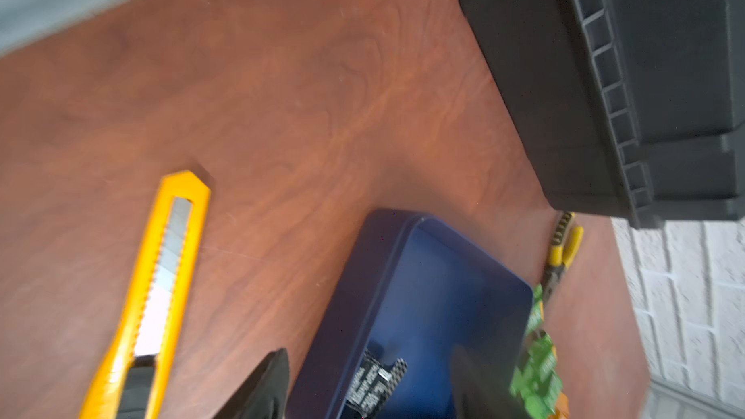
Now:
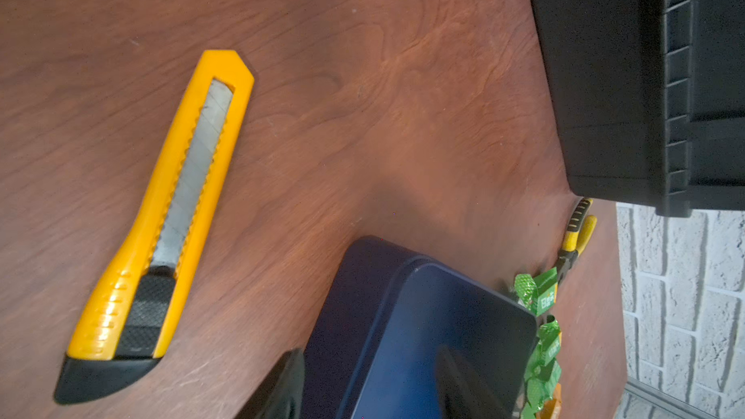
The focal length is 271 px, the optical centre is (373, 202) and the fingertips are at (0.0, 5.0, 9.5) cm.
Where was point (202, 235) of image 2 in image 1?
[176, 325]
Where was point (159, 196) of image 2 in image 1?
[136, 301]
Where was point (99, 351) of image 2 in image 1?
out of view
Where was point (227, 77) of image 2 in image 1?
[185, 193]
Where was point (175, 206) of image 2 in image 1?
[150, 306]
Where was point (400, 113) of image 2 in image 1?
[353, 178]
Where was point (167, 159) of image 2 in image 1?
[140, 270]
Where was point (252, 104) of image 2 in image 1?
[212, 206]
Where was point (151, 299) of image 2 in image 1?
[137, 386]
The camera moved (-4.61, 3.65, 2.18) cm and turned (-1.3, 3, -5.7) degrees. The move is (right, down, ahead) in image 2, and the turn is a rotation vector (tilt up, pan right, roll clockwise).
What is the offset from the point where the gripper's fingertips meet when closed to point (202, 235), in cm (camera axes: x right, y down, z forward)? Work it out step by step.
Match in image 1: (176, 325)
Lens distortion: small, but non-square pixels can throw off triangulation
Estimated depth ~ 13.0 cm
Right of the camera = (x - centre x) * depth / focal length = (202 - 373) * 13.0 / 271 = -8.2 cm
Down from the camera = (y - centre y) * depth / focal length = (235 - 202) * 13.0 / 271 = 1.6 cm
From the fingertips = (right, down, depth) - fingertips = (-8.2, 1.6, 13.0) - (0.0, 5.0, 9.5) = (-8.2, -3.4, 3.5) cm
If I closed now, would that point be between the fingertips? no
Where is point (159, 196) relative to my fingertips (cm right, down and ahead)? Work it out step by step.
Match in image 1: (136, 301)
Lens distortion: small, but non-square pixels can throw off triangulation
Estimated depth ~ 11.8 cm
Right of the camera = (x - centre x) * depth / focal length = (159 - 373) * 11.8 / 271 = -9.3 cm
Down from the camera = (y - centre y) * depth / focal length = (196 - 202) * 11.8 / 271 = -0.3 cm
From the fingertips = (right, down, depth) - fingertips = (-9.3, -0.3, 11.8) - (0.0, 5.0, 9.5) = (-9.3, -5.3, 2.3) cm
If I closed now, would that point be between the fingertips? no
